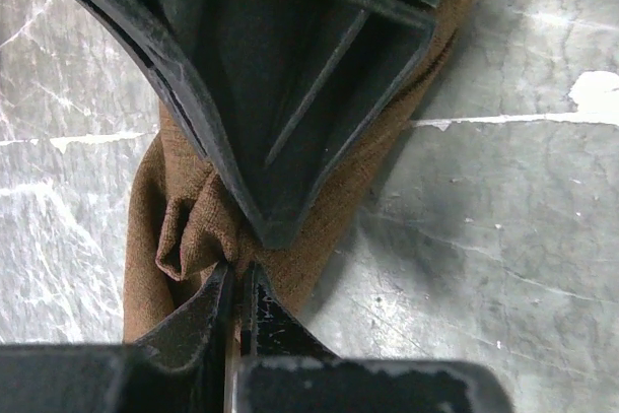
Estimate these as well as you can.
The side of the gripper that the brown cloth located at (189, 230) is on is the left.
